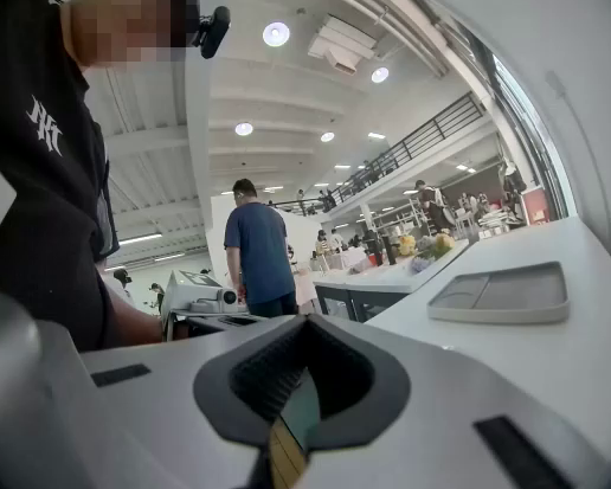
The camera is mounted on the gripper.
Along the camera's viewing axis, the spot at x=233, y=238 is 1202 mm out.
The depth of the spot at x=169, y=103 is 1227 mm.
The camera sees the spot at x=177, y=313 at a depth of 168 mm.
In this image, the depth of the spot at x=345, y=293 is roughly 992 mm.
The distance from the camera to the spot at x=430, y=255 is 943 mm.
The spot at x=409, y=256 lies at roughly 1091 mm from the camera.
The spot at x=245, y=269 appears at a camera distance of 1228 mm.
